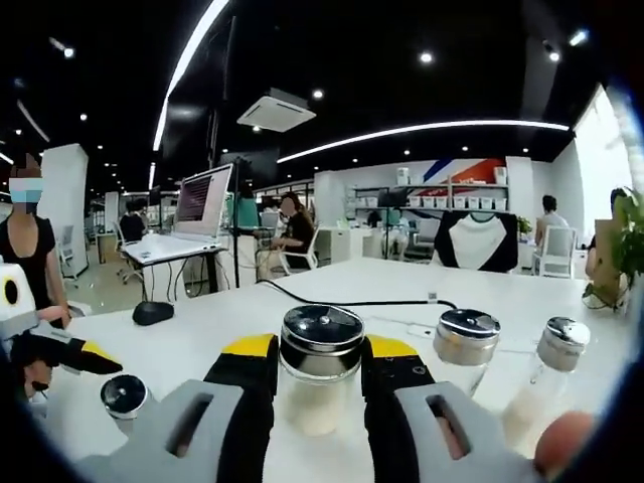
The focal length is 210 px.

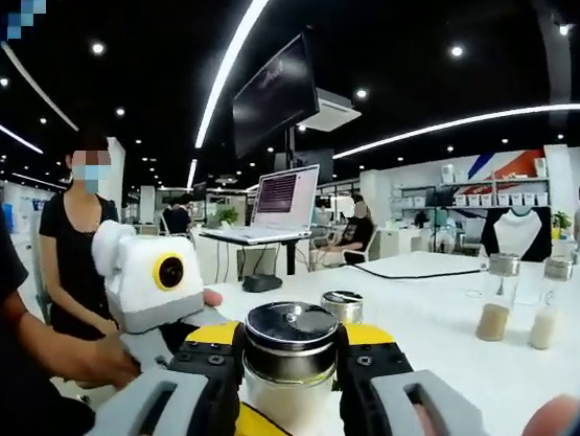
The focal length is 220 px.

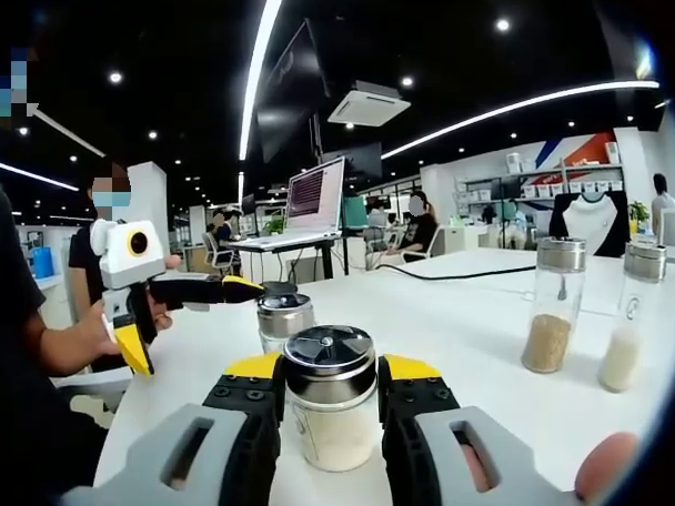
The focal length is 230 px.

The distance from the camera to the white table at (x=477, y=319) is 0.28 m.
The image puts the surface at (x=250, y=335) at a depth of 0.30 m.
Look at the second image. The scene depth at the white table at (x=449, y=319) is 0.27 m.
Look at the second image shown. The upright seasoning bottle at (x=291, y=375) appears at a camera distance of 0.08 m.
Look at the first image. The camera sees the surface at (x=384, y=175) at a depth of 5.07 m.
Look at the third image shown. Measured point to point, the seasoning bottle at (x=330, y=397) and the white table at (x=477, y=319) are 0.29 m apart.
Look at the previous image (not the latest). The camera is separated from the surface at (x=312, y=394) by 0.08 m.
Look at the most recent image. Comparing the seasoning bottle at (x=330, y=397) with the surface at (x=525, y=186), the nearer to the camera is the seasoning bottle at (x=330, y=397).
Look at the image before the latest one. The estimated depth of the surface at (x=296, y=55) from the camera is 0.62 m.
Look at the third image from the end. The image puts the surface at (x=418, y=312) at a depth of 0.40 m.
